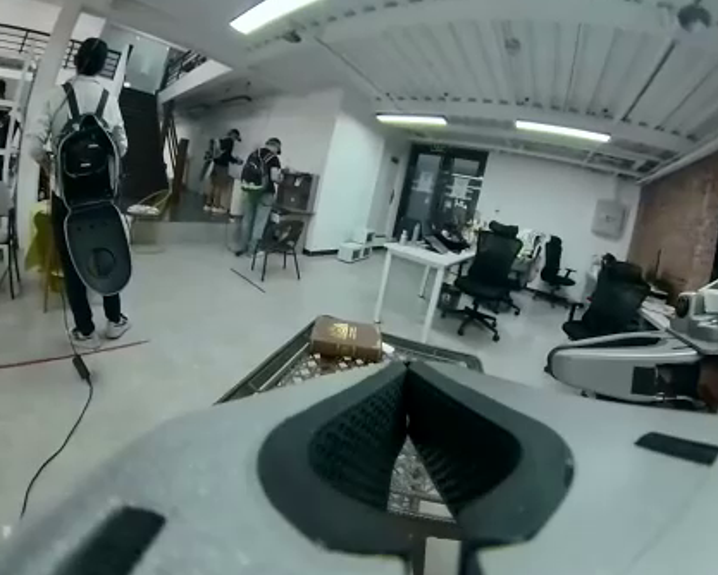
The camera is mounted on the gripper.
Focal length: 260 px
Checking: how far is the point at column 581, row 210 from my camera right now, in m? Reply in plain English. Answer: Depth: 3.49 m.
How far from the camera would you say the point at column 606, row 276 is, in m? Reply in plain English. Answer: I'd say 1.79 m.
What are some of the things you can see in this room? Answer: People, office chairs, desks, ceiling lights, a brown box-like object
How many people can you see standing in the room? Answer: Three people
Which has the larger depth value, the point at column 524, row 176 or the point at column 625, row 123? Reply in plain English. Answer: I think the point at column 524, row 176.
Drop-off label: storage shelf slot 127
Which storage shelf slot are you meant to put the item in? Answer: The item should go in storage shelf slot 127.
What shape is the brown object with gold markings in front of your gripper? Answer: It is a rectangular block with slightly rounded edges.
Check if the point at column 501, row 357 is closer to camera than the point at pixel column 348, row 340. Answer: no
